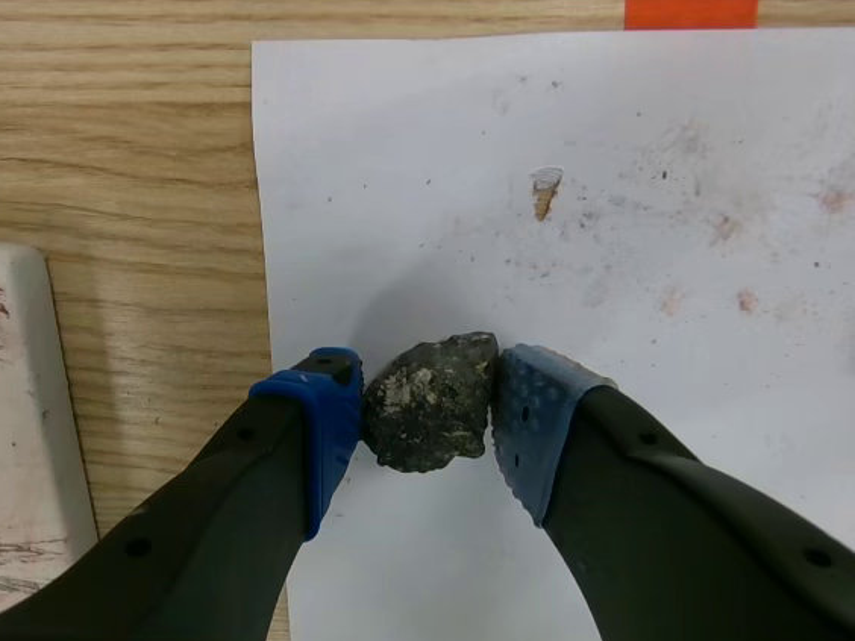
### Of the two, the white paper and the dark grey-brown mineral, which one is farther back?
the dark grey-brown mineral

### Give me the width of the dark grey-brown mineral, please. Roughly is fine.
3 cm

